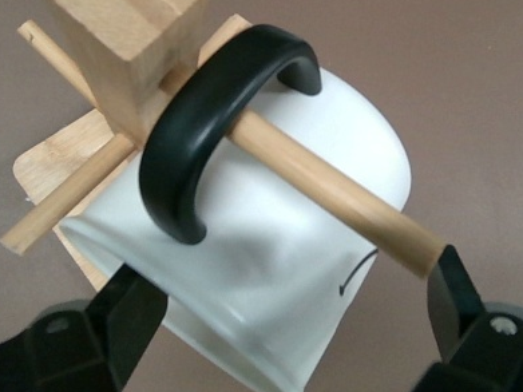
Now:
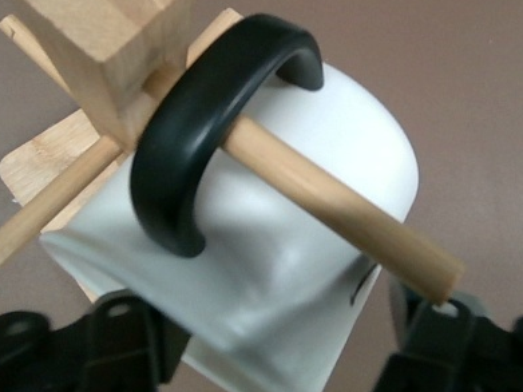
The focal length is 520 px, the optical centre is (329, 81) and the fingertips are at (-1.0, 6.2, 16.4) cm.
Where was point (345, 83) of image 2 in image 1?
[342, 88]
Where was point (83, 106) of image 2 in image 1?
[100, 105]
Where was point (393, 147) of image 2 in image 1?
[387, 149]
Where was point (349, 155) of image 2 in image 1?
[346, 149]
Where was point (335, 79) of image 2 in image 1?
[332, 84]
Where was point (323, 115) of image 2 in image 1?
[320, 116]
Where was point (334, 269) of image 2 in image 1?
[331, 255]
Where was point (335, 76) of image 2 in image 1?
[332, 82]
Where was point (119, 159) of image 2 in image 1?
[130, 157]
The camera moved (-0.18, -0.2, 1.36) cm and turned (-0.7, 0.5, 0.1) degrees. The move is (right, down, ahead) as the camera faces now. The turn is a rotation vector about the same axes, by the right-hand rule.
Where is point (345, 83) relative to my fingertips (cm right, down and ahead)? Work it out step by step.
Same point in image 1: (342, 88)
Lens distortion: small
With the camera's turn undone = (342, 88) rotated by (0.7, -0.5, -0.1) degrees = (337, 82)
Parallax in x = 337 − 345 = -8 px, too small to triangulate
Depth by eye ≈ 15.6 cm
Right of the camera = (x − centre x) × depth / focal length = (345 − 329) × 15.6 / 520 = 0.5 cm
Down from the camera = (y − centre y) × depth / focal length = (83 − 81) × 15.6 / 520 = 0.1 cm
Offset = (right, down, depth) − fingertips = (0.5, 0.1, 15.6) − (-1.0, 6.2, 16.4) = (1.5, -6.1, -0.8) cm
Between the fingers? no
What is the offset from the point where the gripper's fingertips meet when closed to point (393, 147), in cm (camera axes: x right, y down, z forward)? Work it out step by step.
Same point in image 1: (387, 149)
Lens distortion: small
With the camera's turn undone = (387, 149) rotated by (0.7, -0.5, -0.1) degrees = (382, 142)
Parallax in x = 382 − 393 = -11 px
Pixels from centre = 382 − 329 = 53 px
Depth = (focal length × move right − pixels from centre × move ahead) / parallax = (520 × (-0.18) − 53 × 1.36) / (-11) = (-93.6 − 72.08) / (-11) = -165.68 / (-11) = 15.1 cm
Right of the camera = (x − centre x) × depth / focal length = (393 − 329) × 15.1 / 520 = 1.9 cm
Down from the camera = (y − centre y) × depth / focal length = (147 − 81) × 15.1 / 520 = 1.9 cm
Offset = (right, down, depth) − fingertips = (1.9, 1.9, 15.1) − (-1.0, 6.2, 16.4) = (2.9, -4.3, -1.3) cm
Between the fingers? no
